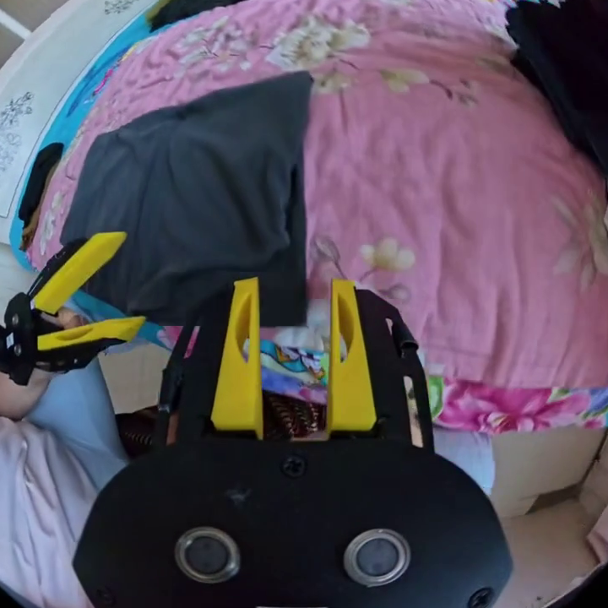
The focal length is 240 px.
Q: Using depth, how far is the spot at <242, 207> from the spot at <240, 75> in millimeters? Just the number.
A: 270
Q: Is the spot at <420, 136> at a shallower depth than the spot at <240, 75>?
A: Yes
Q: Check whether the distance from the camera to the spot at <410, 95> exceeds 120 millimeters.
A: Yes
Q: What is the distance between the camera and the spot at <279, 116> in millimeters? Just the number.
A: 211
